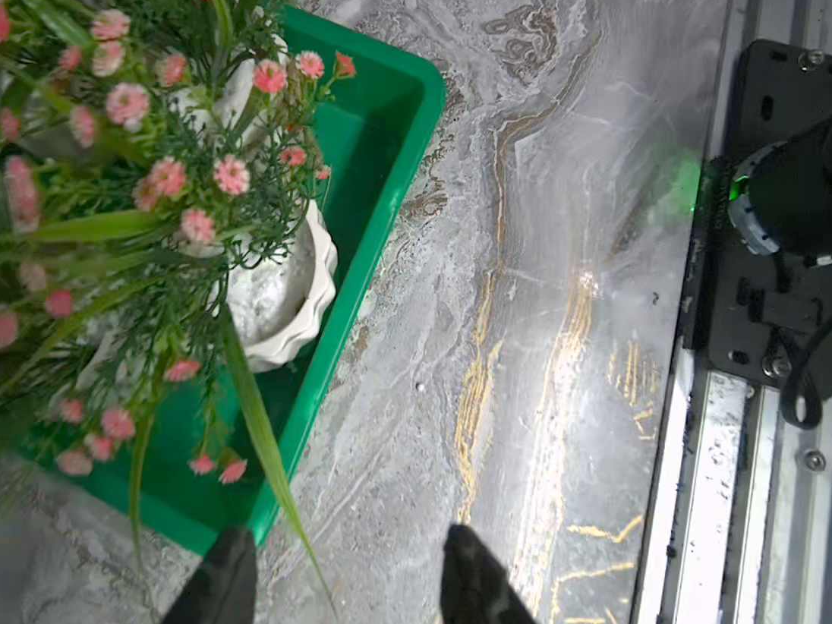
**sideways + vertical offset from gripper axis to the storage box seen at (375,154)**
0.6 inches to the right / 0.2 inches up

**Quick one: depth of the storage box seen at (375,154)?
Options: 12.4 inches | 25.3 inches**
12.4 inches

